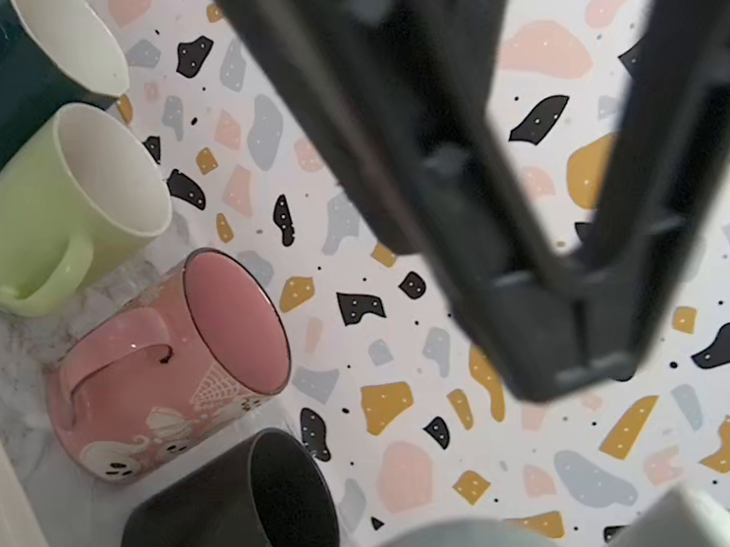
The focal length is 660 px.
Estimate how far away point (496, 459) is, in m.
0.56
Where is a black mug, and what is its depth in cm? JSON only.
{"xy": [235, 541], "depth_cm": 33.0}
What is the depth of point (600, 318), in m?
0.07
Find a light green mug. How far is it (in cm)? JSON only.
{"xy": [72, 210], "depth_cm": 33.3}
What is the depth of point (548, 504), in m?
0.55
